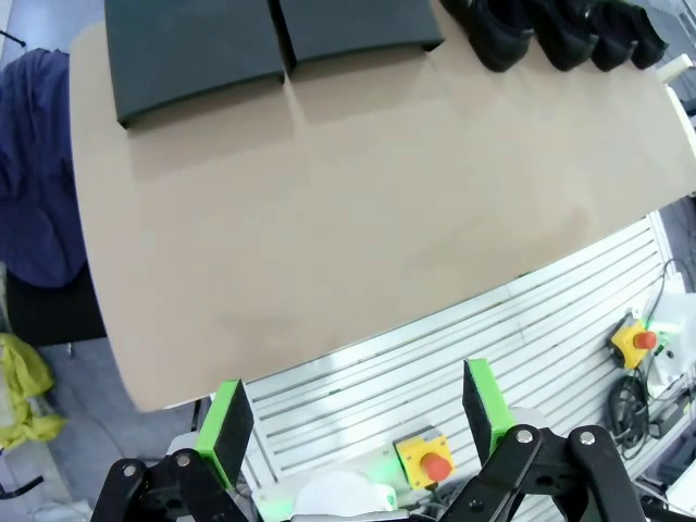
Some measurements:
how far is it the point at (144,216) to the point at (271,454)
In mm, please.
403
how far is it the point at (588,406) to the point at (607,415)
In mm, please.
70
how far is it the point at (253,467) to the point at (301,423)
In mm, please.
109
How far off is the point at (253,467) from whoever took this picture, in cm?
56.2
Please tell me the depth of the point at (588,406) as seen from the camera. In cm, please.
67.6
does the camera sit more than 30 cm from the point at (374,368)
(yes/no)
yes
